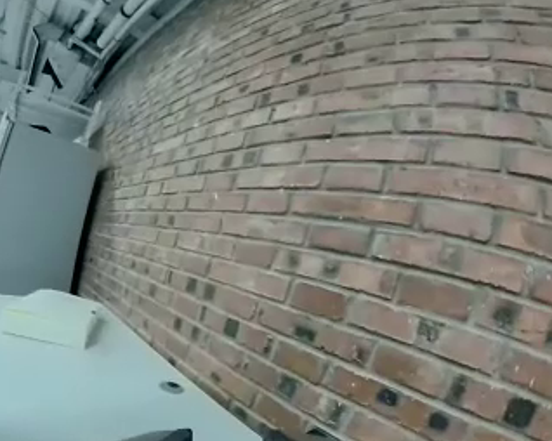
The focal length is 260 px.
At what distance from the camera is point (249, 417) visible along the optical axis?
1.457 feet

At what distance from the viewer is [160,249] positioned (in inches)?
32.01

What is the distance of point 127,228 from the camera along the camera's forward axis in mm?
1010

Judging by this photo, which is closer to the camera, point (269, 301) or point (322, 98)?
point (269, 301)

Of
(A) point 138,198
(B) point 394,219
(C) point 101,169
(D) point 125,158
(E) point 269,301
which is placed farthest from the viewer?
(C) point 101,169

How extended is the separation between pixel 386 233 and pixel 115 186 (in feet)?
4.229

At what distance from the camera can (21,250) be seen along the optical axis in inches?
37.45

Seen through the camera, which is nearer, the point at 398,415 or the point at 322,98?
the point at 398,415

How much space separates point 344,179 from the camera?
0.524m

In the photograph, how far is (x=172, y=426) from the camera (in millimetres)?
343

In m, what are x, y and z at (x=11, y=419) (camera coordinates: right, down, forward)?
(-0.390, 0.266, 0.189)

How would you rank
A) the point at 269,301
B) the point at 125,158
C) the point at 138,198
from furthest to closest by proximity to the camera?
1. the point at 125,158
2. the point at 138,198
3. the point at 269,301

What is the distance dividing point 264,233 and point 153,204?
1.799ft

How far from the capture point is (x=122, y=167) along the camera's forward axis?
1236 mm

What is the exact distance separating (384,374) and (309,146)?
47.1cm

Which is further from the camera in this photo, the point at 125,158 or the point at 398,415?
the point at 125,158

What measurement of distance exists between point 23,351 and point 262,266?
1.962ft

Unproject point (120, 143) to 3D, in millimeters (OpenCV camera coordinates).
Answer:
(-846, -481, 1364)

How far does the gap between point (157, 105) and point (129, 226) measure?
1.998ft

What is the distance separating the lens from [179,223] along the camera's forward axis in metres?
0.791

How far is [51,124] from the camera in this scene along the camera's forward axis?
5.274 ft

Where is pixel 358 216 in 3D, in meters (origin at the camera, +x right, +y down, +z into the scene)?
(0.148, -0.011, 0.484)

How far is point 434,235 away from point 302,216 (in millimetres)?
248
